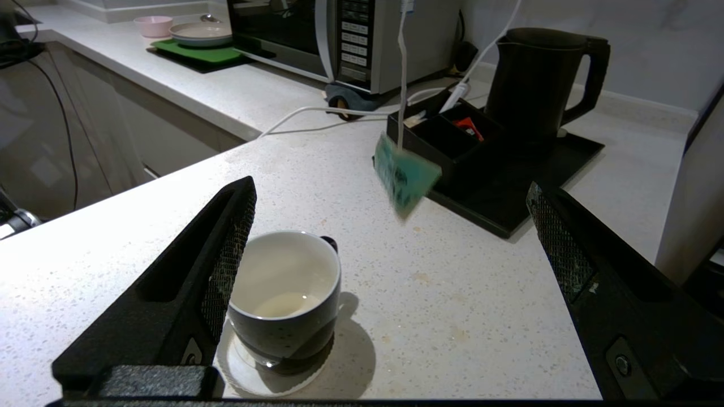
Kindly provide the distance between the kettle at pixel 541,51 and the white coaster at pixel 250,379. Answer: about 55.8 cm
Any idea how wide the kettle at pixel 541,51 is? Answer: about 17.9 cm
Depth comparison between the kettle at pixel 541,51 and the white coaster at pixel 250,379: which is farther? Answer: the kettle
